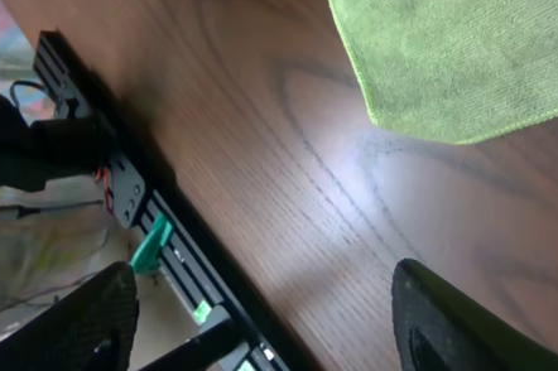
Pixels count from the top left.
Would tapping the cloth @ x=490, y=19 from the right move it closer to the middle of the image? Answer in JSON. Answer: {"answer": "yes"}
Were the cloth @ x=490, y=19 exchanged with an item placed at the very middle of the picture, in which direction, left or right, would the cloth @ x=490, y=19 be carried? Answer in JSON. Answer: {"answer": "left"}
